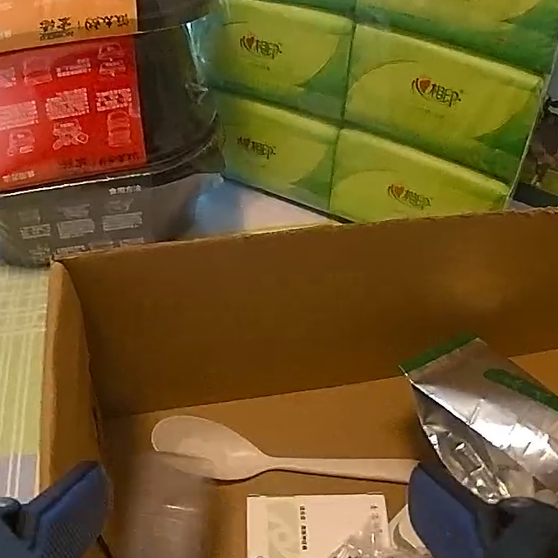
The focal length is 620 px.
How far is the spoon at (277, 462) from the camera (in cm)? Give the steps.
Actual size ≈ 12.1 cm
Edges: (149, 437), (363, 480)
Size in the image = √((363 - 149)² + (480 - 437)²) = 218 px
Depth = focal length · actual size / size in the image = 620 · 12.1 / 218 = 34.4 cm
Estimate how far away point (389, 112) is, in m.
0.38
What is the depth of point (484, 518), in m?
0.10
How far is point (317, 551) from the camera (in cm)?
29.6
